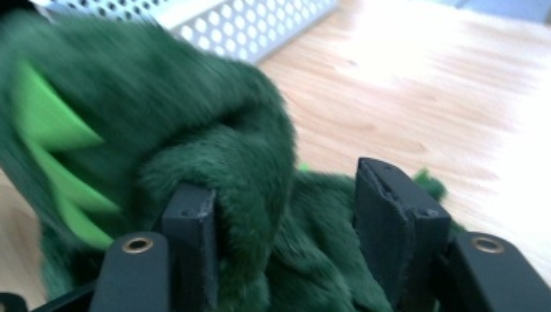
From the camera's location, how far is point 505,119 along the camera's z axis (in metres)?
0.278

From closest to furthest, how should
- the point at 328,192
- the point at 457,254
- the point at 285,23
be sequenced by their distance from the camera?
the point at 457,254
the point at 328,192
the point at 285,23

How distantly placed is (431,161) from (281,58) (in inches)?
7.47

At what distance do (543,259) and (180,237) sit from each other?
0.691 ft

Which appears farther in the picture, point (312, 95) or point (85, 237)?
point (312, 95)

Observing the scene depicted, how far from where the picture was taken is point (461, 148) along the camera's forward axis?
25.8 cm

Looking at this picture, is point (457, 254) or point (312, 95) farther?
point (312, 95)

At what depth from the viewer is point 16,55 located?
0.095 meters

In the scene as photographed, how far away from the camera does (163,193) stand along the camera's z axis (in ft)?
0.286

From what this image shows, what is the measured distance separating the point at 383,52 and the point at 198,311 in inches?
13.58

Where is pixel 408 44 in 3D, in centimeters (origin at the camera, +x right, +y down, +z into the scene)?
(13.9, -11.6, 37.2)

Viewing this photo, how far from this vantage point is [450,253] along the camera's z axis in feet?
0.233

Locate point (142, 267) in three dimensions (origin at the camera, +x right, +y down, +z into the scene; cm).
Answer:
(-2.4, 2.0, 6.0)

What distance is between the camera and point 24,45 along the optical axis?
0.314 ft

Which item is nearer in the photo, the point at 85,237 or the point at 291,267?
the point at 85,237

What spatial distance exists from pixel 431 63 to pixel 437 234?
311mm

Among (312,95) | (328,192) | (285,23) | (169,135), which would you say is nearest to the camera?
(169,135)

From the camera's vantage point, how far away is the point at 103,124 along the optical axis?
0.099 meters

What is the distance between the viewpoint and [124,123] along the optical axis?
0.331 ft

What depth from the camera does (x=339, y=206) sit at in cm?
21.0

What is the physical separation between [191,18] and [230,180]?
0.222 metres

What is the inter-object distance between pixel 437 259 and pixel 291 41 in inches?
13.98

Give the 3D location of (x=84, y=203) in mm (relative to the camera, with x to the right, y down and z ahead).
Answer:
(-54, 14, 97)
